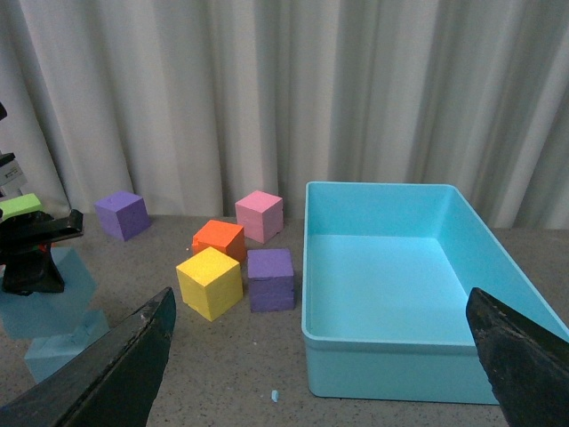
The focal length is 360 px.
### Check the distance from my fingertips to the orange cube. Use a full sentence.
Measured from the fingertips, the orange cube is 43.4 cm away.

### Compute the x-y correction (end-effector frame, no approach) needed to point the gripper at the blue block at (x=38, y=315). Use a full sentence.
In its own frame, the gripper should go toward the blue block at (x=38, y=315) by 23.3 cm to the left and 16.7 cm down.

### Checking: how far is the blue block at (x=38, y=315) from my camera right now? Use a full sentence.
Seen from the camera, the blue block at (x=38, y=315) lies at a depth of 31.9 cm.

